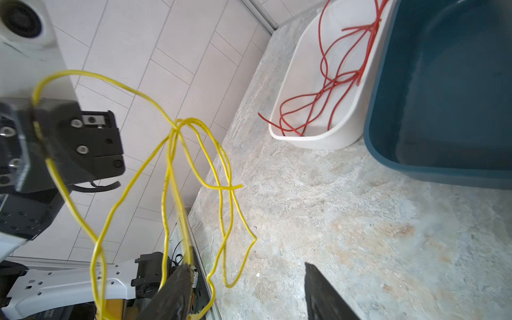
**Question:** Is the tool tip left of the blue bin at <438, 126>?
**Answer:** yes

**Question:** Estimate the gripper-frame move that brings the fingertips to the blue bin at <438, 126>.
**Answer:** right: 217 millimetres, up: 41 millimetres, forward: 138 millimetres

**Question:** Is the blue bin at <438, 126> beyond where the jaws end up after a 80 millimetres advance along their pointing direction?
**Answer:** yes

